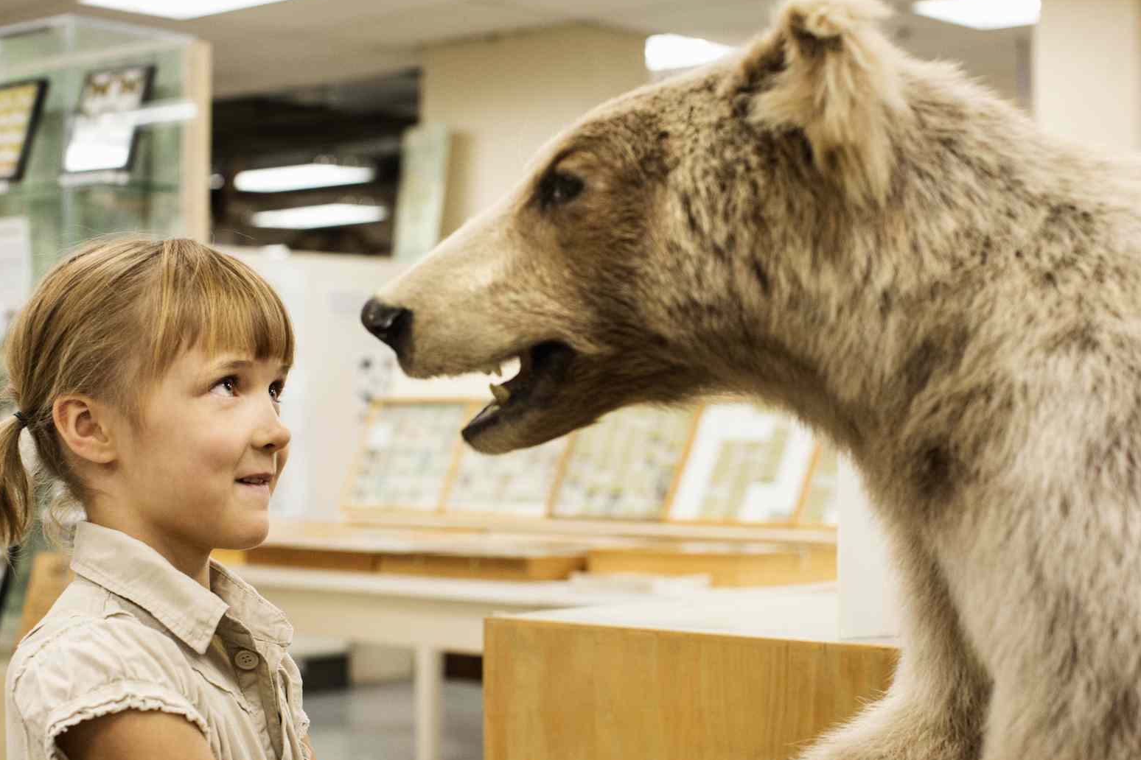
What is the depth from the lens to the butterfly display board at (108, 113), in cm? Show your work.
Opposite edges: (123, 66), (93, 174)
True size across the view ≈ 28.8 cm
Size in pixels = √((123 - 93)² + (174 - 66)²) = 112 px
Focal length ≈ 1580 px
Depth = focal length · true size / size in pixels = 1580 · 28.8 / 112 = 406.3 cm
